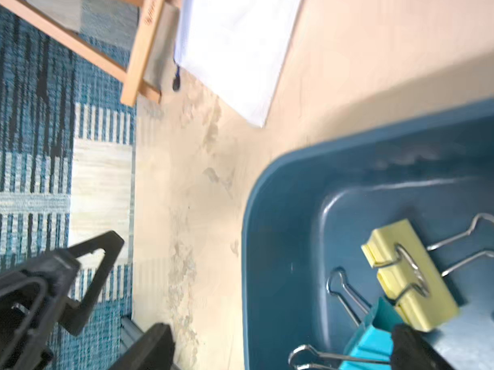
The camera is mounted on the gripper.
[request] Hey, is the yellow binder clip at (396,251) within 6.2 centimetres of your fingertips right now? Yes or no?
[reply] no
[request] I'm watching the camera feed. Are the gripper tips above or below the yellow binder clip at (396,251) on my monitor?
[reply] below
